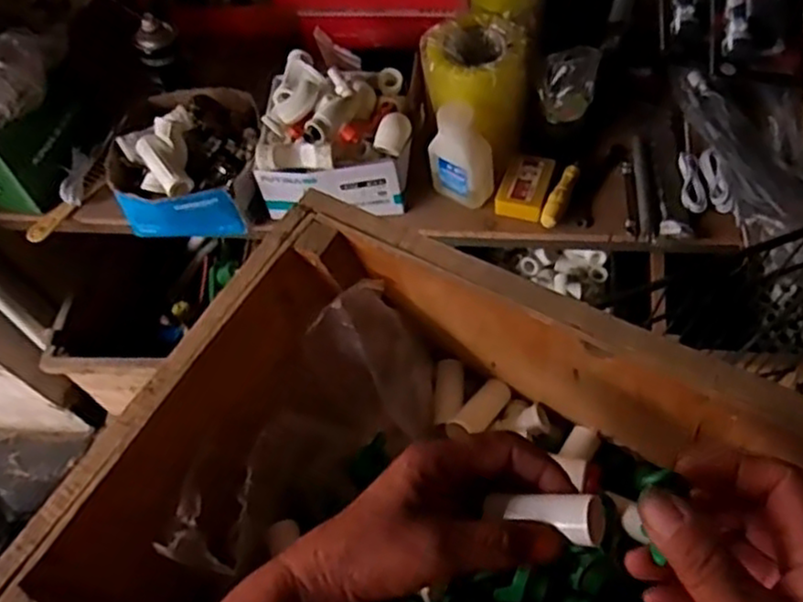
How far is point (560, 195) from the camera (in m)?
1.016
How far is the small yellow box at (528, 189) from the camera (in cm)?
103.1
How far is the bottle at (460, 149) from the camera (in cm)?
98.6
